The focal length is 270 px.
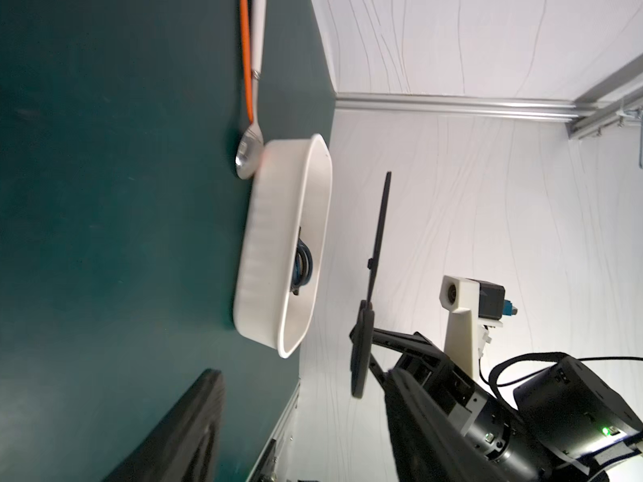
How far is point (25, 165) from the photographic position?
4.00 inches

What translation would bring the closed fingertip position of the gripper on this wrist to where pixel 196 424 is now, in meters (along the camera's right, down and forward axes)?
(-0.030, 0.000, -0.021)

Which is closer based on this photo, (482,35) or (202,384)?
(202,384)

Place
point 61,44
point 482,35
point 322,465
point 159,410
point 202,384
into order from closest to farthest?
point 202,384 < point 61,44 < point 159,410 < point 482,35 < point 322,465

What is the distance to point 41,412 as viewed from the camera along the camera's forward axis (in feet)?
0.397

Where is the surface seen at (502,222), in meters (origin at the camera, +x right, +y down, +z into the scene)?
(0.426, -0.042, 0.663)

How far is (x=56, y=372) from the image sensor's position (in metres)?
0.125

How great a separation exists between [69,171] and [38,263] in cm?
4.1

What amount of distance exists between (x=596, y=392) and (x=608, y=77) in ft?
2.054

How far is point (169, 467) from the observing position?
6.1 cm

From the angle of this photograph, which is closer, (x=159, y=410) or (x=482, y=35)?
(x=159, y=410)

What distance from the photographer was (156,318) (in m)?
0.184

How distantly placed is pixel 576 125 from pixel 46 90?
35.28 inches

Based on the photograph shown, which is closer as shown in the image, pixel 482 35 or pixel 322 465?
pixel 482 35

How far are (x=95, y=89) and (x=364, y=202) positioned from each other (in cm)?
62.9

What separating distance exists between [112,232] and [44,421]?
0.292 feet

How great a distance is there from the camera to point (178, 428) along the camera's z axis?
0.216ft

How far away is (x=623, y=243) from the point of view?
2.072ft

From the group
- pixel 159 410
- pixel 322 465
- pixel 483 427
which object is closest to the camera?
pixel 159 410

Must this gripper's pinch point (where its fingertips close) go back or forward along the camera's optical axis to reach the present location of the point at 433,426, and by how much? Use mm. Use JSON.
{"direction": "back", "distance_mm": 24}

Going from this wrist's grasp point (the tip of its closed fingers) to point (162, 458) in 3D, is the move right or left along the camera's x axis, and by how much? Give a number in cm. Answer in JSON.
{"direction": "left", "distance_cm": 2.9}

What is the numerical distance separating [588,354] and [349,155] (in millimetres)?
689

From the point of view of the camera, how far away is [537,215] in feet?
2.145

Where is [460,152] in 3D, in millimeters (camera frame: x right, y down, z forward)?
(339, -205, 678)

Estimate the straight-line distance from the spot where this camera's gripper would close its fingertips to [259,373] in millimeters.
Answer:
349

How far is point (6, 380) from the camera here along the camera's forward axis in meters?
0.107

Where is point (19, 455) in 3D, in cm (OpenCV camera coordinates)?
(-13.5, 9.0, 11.5)
